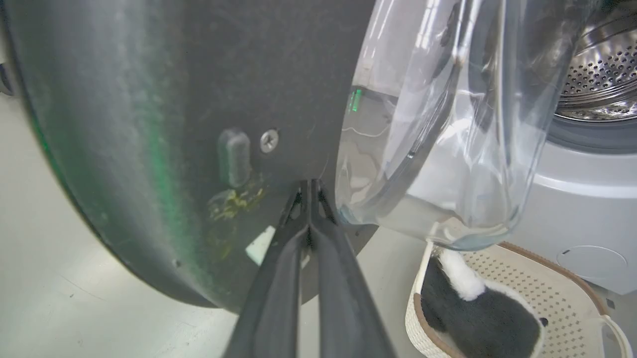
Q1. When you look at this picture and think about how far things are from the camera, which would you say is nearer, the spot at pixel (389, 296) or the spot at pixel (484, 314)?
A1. the spot at pixel (484, 314)

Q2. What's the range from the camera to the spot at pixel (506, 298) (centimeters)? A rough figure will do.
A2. 40 centimeters

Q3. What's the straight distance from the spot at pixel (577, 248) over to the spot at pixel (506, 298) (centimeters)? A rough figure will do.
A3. 23 centimeters

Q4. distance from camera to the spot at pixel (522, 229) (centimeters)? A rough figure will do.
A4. 52 centimeters

